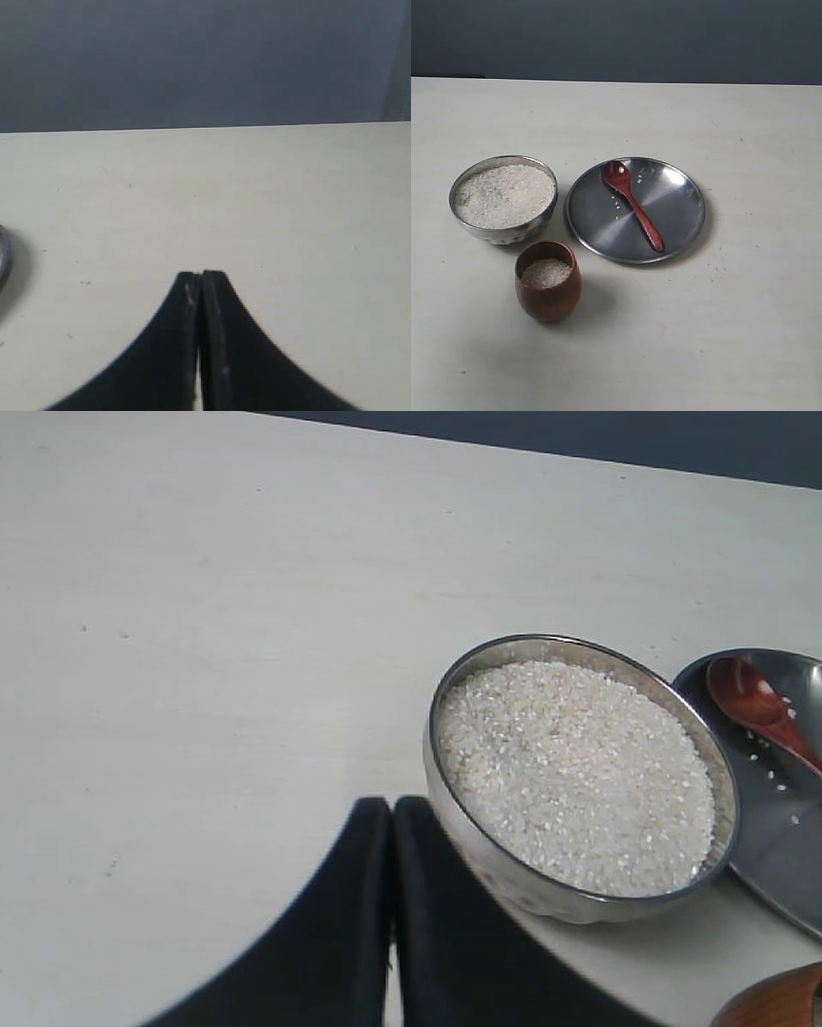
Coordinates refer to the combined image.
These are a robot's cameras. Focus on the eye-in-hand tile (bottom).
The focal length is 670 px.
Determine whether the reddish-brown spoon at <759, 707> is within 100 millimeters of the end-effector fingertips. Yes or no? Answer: No.
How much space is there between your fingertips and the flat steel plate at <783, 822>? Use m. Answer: 0.320 meters.
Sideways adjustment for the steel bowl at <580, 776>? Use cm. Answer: Right: 8.4 centimeters.
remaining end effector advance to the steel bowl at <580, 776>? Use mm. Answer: 159 millimeters.
